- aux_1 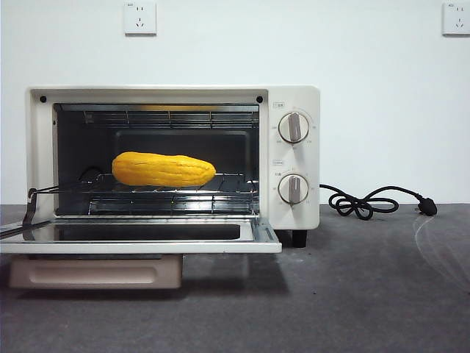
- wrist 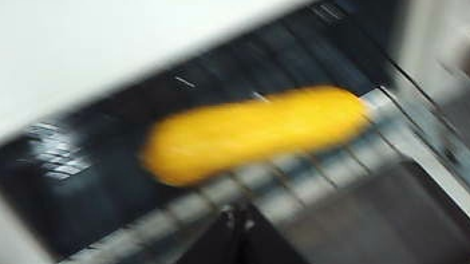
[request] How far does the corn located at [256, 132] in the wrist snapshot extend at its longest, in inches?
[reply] The longest visible dimension of the corn located at [256, 132] in the wrist snapshot is 5.4 inches.
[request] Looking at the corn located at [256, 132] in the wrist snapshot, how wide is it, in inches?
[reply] The estimated width of the corn located at [256, 132] in the wrist snapshot is 1.5 inches.
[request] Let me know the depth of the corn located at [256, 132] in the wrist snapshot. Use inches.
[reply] The corn located at [256, 132] in the wrist snapshot has a depth from the camera of 13.7 inches.
